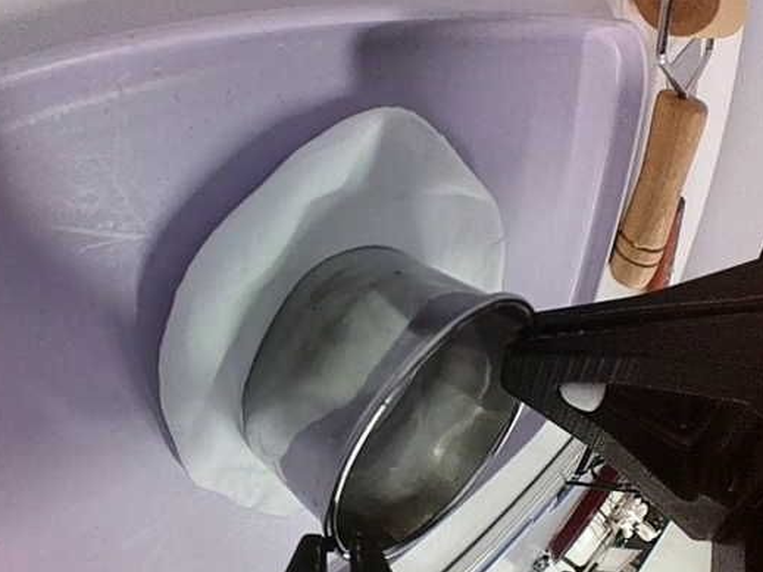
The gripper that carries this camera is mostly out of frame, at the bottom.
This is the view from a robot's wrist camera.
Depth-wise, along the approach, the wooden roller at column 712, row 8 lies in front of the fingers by 11.0 cm.
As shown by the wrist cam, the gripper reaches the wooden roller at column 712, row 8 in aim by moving up.
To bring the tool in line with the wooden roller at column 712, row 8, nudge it right.
